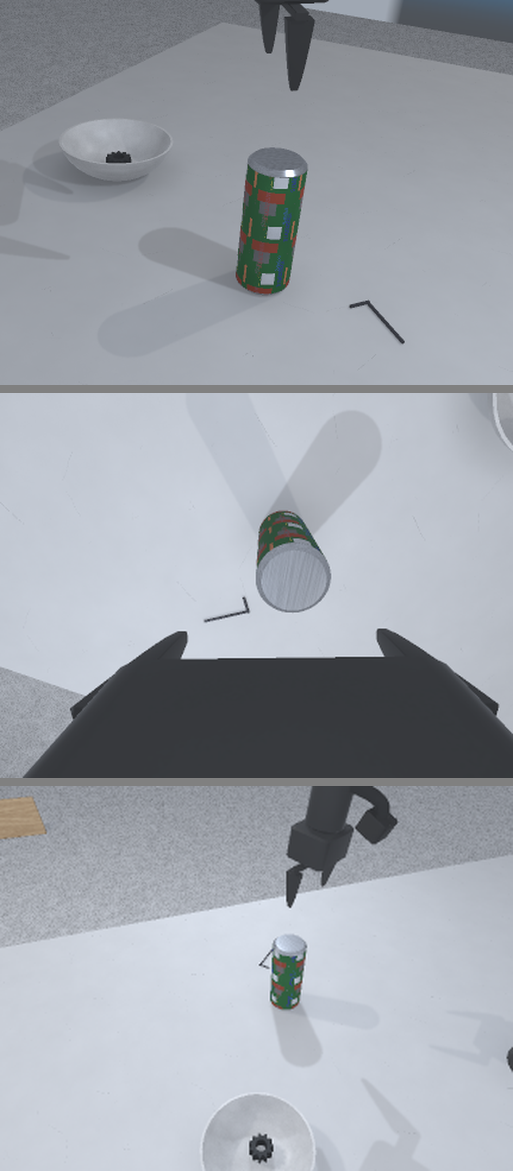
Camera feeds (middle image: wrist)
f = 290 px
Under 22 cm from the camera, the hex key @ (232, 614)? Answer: No.
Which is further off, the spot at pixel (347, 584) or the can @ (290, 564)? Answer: The spot at pixel (347, 584).
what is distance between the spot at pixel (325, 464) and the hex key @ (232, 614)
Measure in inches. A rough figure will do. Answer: 8 in.
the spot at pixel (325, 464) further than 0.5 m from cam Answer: No.
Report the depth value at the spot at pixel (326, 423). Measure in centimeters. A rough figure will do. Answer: 28 cm.
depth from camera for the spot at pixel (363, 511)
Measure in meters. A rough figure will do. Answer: 0.31 m.
